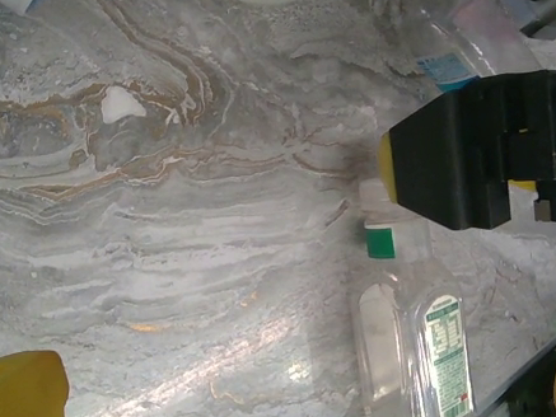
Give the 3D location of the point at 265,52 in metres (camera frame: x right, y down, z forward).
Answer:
(-0.007, -0.092, 0.294)

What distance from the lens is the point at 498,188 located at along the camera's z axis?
0.21 m

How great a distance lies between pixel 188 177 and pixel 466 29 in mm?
205

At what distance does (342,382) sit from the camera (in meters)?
0.33

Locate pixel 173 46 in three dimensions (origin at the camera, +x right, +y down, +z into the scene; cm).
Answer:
(-5.5, -8.6, 26.4)

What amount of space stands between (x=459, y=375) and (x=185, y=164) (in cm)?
20.4

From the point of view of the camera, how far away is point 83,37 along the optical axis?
240 millimetres

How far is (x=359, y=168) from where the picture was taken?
1.092ft

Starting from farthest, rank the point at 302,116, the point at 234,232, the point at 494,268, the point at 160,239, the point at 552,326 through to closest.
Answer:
the point at 552,326 → the point at 494,268 → the point at 302,116 → the point at 234,232 → the point at 160,239

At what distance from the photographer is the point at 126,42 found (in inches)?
9.90

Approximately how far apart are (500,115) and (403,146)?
0.148 feet

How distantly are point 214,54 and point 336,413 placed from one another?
236mm

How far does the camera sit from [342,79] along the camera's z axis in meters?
0.33

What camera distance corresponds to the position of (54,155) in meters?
0.23

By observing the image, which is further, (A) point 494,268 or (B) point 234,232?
(A) point 494,268

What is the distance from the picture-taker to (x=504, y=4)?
0.21 m

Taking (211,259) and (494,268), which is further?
(494,268)

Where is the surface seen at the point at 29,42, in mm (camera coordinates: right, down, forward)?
(-113, -76, 229)

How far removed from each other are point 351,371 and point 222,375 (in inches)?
3.77

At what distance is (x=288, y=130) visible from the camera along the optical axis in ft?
0.99

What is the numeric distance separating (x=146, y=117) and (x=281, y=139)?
0.08m

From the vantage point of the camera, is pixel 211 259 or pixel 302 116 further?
pixel 302 116

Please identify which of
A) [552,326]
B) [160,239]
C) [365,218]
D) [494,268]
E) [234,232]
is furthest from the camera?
[552,326]
